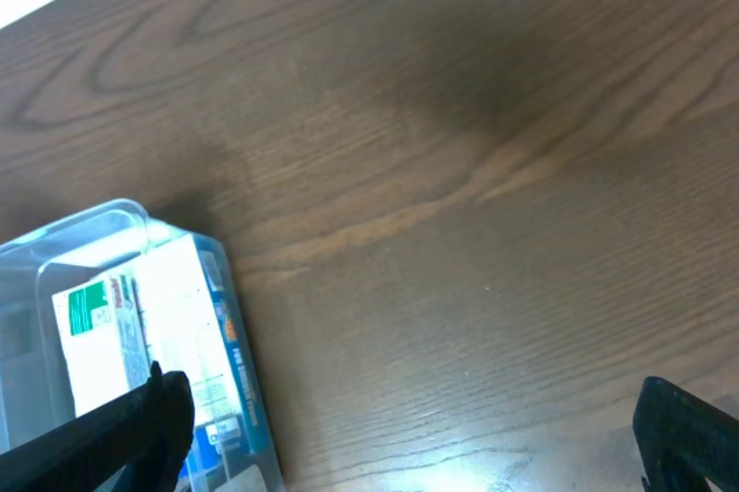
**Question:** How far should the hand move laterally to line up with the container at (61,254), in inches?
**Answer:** Probably 10.0 inches left.

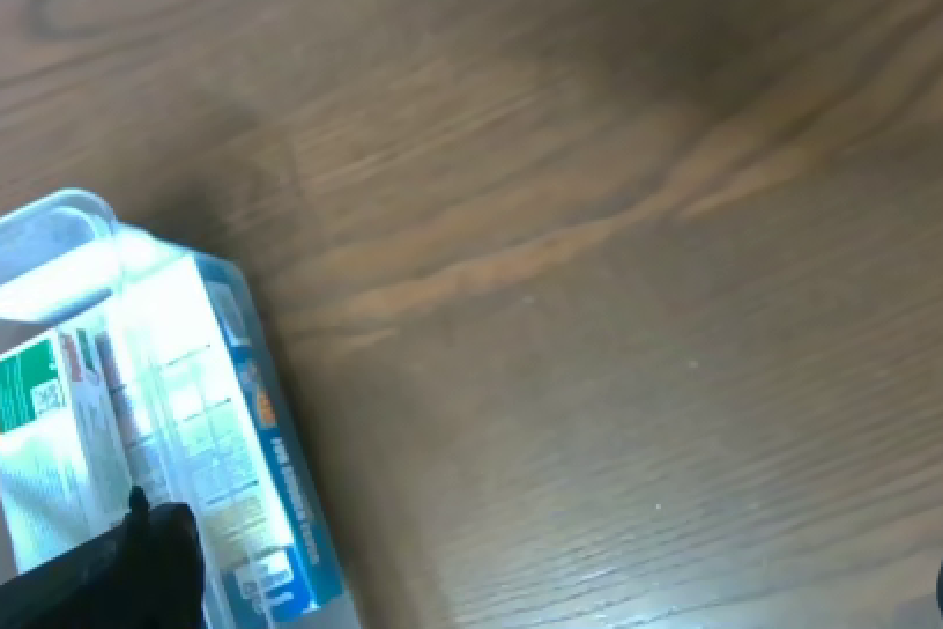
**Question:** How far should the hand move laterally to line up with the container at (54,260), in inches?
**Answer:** Probably 8.3 inches left.

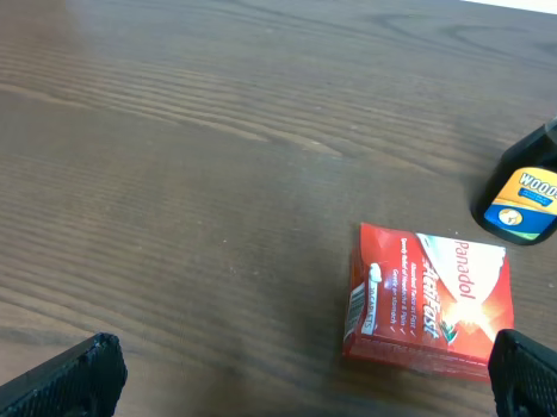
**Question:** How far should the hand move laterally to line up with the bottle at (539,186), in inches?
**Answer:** Probably 5.6 inches right.

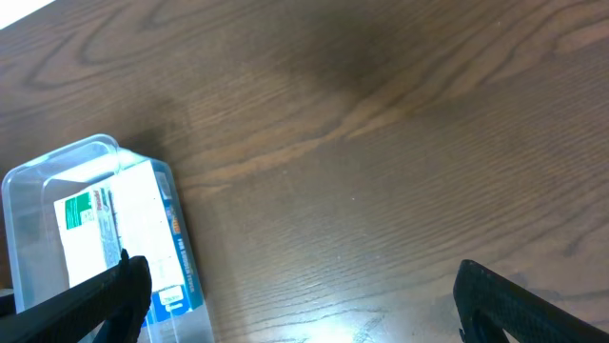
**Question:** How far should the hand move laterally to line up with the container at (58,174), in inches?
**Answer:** Probably 10.1 inches left.

